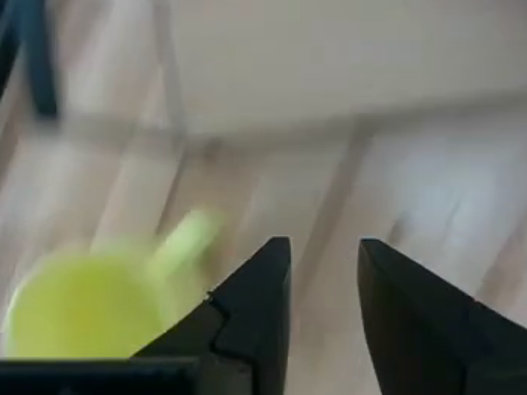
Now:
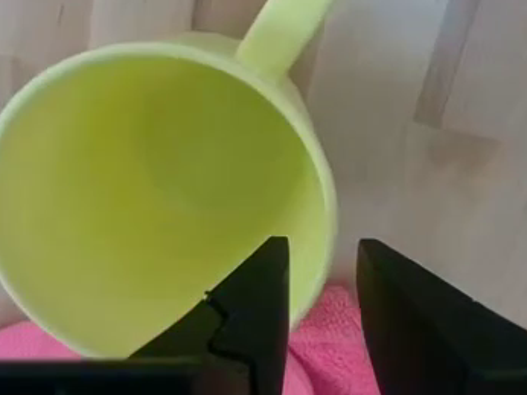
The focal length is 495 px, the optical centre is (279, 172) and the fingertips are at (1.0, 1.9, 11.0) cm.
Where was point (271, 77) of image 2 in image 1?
[163, 280]
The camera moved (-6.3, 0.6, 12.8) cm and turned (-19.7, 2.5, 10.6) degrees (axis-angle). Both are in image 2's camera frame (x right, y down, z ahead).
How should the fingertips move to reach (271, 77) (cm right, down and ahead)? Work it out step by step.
In image 1: (163, 280)
Lens distortion: small
With the camera's turn undone = (163, 280) rotated by (19.7, -2.5, -10.6) degrees = (149, 130)
Parallax in x = 149 − 271 = -122 px
Pixels from centre = 149 − 279 = -130 px
Depth = (focal length × move right − pixels from centre × move ahead) / parallax = (495 × (-6.3) − (-130) × 12.8) / (-122) = (-3118.5 − (-1664)) / (-122) = -1454.5 / (-122) = 11.9 cm
Right of the camera = (x − centre x) × depth / focal length = (271 − 279) × 11.9 / 495 = -0.2 cm
Down from the camera = (y − centre y) × depth / focal length = (77 − 172) × 11.9 / 495 = -2.3 cm
Offset = (right, down, depth) − fingertips = (-0.2, -2.3, 11.9) − (1.0, 1.9, 11.0) = (-1.2, -4.2, 0.9) cm
Between the fingers? no
